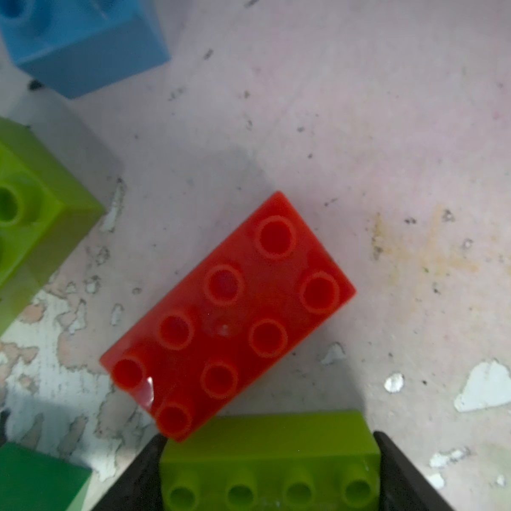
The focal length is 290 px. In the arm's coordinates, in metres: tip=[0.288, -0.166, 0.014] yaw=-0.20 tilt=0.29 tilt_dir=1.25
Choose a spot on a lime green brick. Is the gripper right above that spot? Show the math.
Lime green brick: pixel (269, 469)
Where the gripper would land: (270, 435)
Error right in the image: about -0.002 m
Error up in the image: about 0.004 m
Image right, in the arm's axes = (cos(yaw), sin(yaw)) = (cos(-0.20), sin(-0.20)) = (0.980, -0.199)
Image up, in the arm's axes = (-sin(yaw), cos(yaw)) = (0.199, 0.980)
Move = error right * image right + error up * image up = -0.002 * (0.980, -0.199) + 0.004 * (0.199, 0.980) = (-0.001, 0.004) m
Target = tip + move = (0.288, -0.166) + (-0.001, 0.004) = (0.287, -0.162) m
Distance to move = sqrt((-0.001)^2 + 0.004^2) = 0.004 m
Lined up (within 0.02 m)? 0.004 < 0.02, so yes
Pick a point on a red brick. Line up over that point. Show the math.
Red brick: pixel (228, 318)
Where the gripper would land: (270, 435)
Error right in the image: about -0.011 m
Error up in the image: about 0.044 m
Image right, in the arm's axes = (cos(yaw), sin(yaw)) = (cos(-0.20), sin(-0.20)) = (0.980, -0.199)
Image up, in the arm's axes = (-sin(yaw), cos(yaw)) = (0.199, 0.980)
Move = error right * image right + error up * image up = -0.011 * (0.980, -0.199) + 0.044 * (0.199, 0.980) = (-0.002, 0.045) m
Target = tip + move = (0.288, -0.166) + (-0.002, 0.045) = (0.286, -0.121) m
Distance to move = sqrt((-0.002)^2 + 0.045^2) = 0.045 m
Lined up before the move (within 0.02 m)? 0.045 >= 0.02, so no
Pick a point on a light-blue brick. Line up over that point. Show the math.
Light-blue brick: pixel (81, 39)
Where the gripper would land: (270, 435)
Error right in the image: about -0.041 m
Error up in the image: about 0.102 m
Image right, in the arm's axes = (cos(yaw), sin(yaw)) = (cos(-0.20), sin(-0.20)) = (0.980, -0.199)
Image up, in the arm's axes = (-sin(yaw), cos(yaw)) = (0.199, 0.980)
Move = error right * image right + error up * image up = -0.041 * (0.980, -0.199) + 0.102 * (0.199, 0.980) = (-0.020, 0.108) m
Target = tip + move = (0.288, -0.166) + (-0.020, 0.108) = (0.268, -0.058) m
Distance to move = sqrt((-0.020)^2 + 0.108^2) = 0.110 m
Lined up before the move (within 0.02 m)? 0.110 >= 0.02, so no
